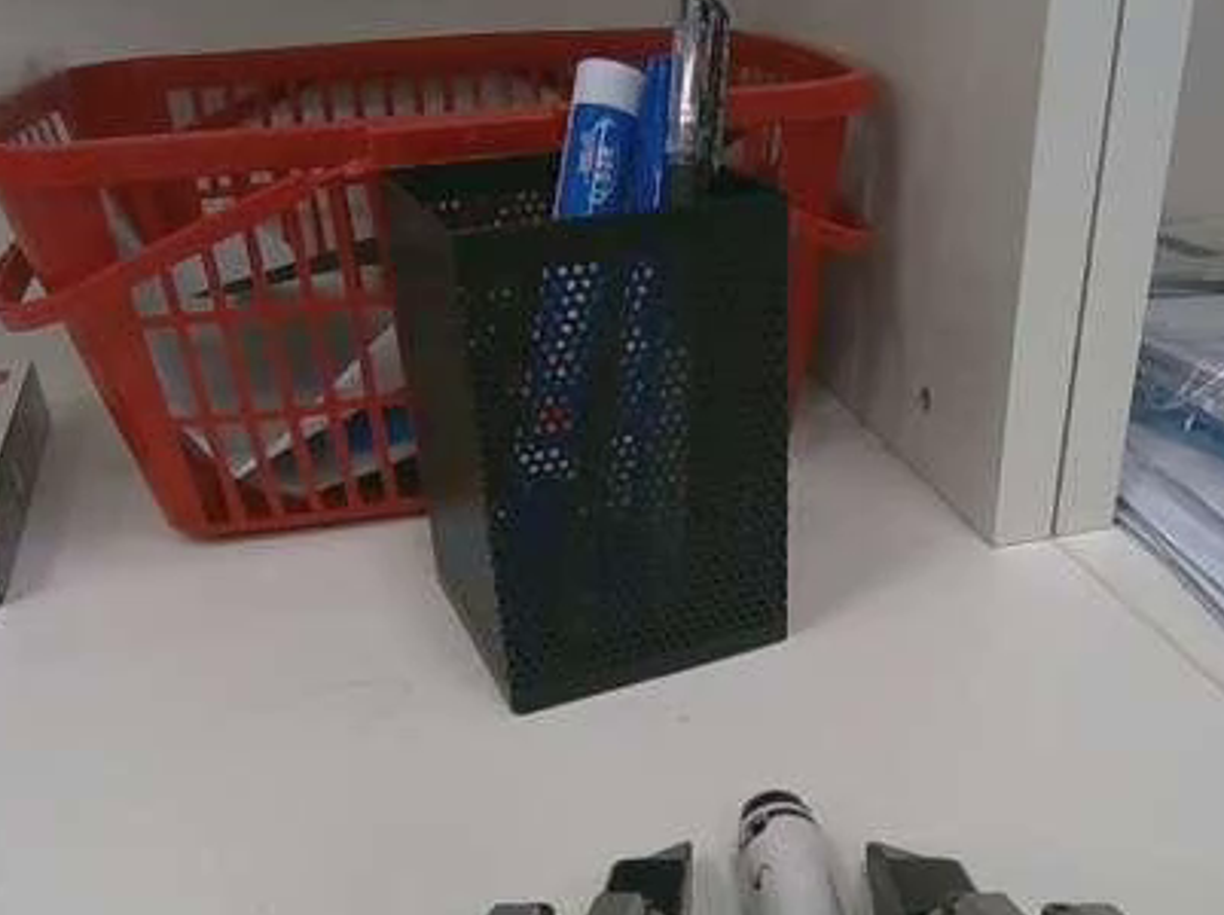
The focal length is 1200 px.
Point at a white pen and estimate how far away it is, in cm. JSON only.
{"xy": [789, 898], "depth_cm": 20.5}
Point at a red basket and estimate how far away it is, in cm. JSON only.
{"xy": [160, 178], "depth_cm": 27.7}
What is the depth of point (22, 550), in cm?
34.8
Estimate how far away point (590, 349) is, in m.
0.239
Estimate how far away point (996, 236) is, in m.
0.304
